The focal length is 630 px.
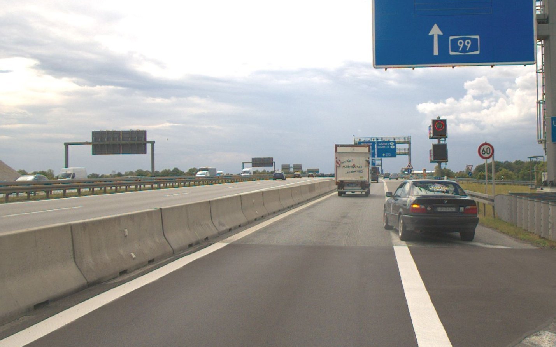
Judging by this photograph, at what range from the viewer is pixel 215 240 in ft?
46.5

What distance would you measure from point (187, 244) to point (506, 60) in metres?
14.4

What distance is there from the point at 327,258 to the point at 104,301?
15.0 feet

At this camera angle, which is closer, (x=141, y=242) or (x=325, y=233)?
(x=141, y=242)

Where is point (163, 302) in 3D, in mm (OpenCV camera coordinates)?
(-1319, 1429, 7432)

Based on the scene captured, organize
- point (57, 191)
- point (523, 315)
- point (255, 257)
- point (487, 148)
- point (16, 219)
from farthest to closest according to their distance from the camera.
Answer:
point (57, 191), point (487, 148), point (16, 219), point (255, 257), point (523, 315)

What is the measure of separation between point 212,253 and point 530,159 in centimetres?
1575

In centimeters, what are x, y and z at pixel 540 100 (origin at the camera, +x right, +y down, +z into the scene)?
(989, -265, 2312)

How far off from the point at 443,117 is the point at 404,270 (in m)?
52.5

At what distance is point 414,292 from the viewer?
7946 millimetres

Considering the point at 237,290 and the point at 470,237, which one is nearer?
the point at 237,290

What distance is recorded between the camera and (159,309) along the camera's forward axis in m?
6.95

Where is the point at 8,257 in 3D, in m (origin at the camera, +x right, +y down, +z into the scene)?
(-2.82, 0.84, 6.81)

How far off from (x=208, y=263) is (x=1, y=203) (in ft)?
77.1

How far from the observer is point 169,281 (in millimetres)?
8884

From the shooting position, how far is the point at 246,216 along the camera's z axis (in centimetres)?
1865

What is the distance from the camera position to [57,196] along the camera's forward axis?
119 ft

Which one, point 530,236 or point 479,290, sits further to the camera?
point 530,236

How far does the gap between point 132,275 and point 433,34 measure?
631 inches

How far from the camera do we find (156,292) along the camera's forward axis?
8182mm

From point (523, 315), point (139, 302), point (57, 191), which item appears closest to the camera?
point (523, 315)

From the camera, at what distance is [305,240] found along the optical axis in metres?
14.1

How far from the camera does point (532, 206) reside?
15226 mm
